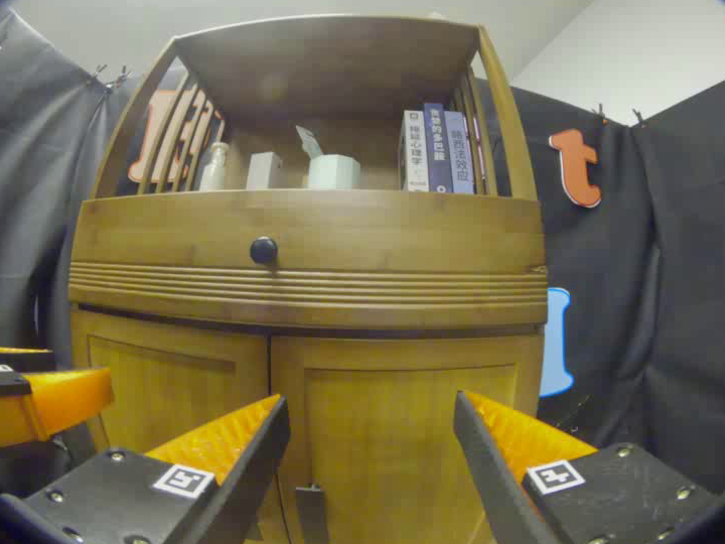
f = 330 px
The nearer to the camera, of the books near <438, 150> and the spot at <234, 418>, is the spot at <234, 418>.
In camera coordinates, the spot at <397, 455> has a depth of 10.7 inches.
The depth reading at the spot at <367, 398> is 11.1 inches.
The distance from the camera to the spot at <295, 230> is 12.0 inches.
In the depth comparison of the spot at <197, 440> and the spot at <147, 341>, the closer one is the spot at <197, 440>.
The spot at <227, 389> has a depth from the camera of 11.1 inches.
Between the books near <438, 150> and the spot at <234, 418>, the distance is 25.4 inches.
